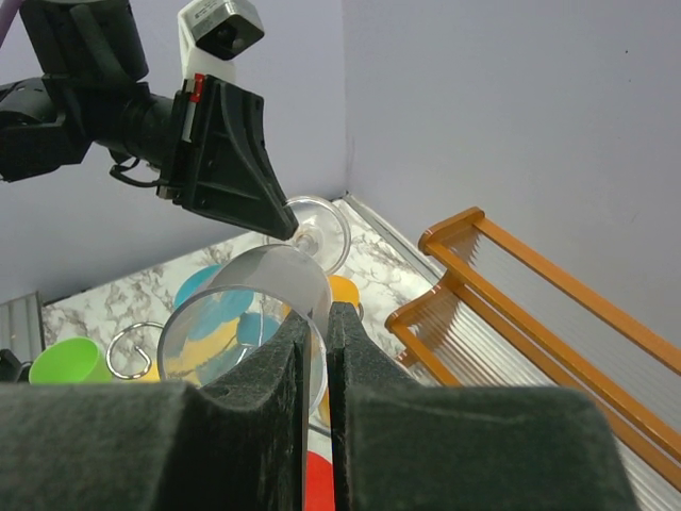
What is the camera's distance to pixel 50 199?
2.496 ft

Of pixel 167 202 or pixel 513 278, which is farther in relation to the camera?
pixel 167 202

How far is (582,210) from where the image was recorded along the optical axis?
566 millimetres

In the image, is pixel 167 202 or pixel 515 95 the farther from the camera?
pixel 167 202

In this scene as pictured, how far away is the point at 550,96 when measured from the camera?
546 mm

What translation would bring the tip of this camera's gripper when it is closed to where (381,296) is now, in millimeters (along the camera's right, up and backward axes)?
(85, -60, -699)

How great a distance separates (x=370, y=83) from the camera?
2.874 ft

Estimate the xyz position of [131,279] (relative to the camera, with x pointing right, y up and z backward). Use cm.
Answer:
(-44.8, -4.7, -88.3)

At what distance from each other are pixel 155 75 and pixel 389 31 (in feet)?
1.405

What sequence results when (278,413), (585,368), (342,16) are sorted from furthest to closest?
(342,16)
(585,368)
(278,413)

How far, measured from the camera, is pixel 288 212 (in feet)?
1.062

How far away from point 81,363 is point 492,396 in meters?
0.681

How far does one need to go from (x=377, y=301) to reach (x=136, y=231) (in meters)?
0.530

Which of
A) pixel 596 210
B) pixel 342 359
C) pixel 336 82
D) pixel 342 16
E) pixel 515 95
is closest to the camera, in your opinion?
pixel 342 359

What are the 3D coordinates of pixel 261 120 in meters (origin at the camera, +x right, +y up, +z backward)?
(-0.067, 0.113, -0.345)

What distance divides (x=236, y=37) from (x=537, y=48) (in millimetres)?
418

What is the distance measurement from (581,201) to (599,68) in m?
0.167

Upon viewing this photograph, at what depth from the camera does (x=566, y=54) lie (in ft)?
1.667

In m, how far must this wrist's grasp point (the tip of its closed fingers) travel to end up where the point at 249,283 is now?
0.028

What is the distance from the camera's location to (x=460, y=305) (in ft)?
2.090

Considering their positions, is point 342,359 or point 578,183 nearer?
point 342,359

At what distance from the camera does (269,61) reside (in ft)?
2.713

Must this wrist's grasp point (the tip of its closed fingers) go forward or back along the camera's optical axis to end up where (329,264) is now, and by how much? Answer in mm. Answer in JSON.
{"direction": "forward", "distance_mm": 174}

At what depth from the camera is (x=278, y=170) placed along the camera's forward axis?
0.994m

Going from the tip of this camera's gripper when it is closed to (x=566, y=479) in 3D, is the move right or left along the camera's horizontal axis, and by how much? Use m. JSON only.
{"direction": "right", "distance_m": 0.023}

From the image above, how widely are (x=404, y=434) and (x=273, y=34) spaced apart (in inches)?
35.40

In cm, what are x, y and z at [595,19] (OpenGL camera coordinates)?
(28.5, 26.8, -46.7)
